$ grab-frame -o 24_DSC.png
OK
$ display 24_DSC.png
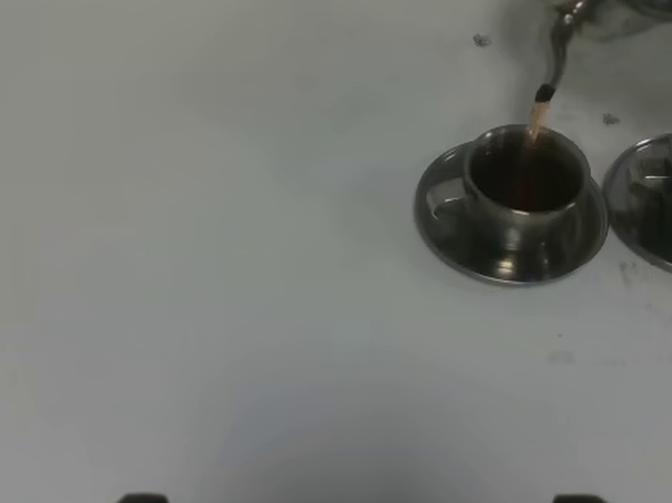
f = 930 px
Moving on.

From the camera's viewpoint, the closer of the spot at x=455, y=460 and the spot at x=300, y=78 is the spot at x=455, y=460.
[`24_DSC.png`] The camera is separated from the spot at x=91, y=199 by 18.5 in.
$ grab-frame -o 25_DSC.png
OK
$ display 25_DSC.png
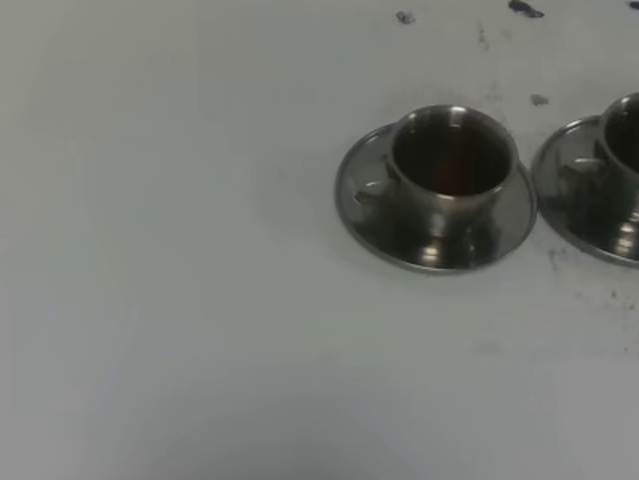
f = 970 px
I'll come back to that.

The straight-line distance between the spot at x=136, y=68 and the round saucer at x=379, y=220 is 6.4 in.
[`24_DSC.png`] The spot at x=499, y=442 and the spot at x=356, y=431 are 2.4 in apart.
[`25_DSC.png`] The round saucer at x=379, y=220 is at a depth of 17.8 in.
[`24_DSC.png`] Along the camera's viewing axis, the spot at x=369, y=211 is 18.5 in out.
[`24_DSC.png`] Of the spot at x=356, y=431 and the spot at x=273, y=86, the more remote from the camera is the spot at x=273, y=86.
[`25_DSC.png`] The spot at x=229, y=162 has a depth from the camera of 18.9 in.
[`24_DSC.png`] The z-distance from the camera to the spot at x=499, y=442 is 15.4 in.
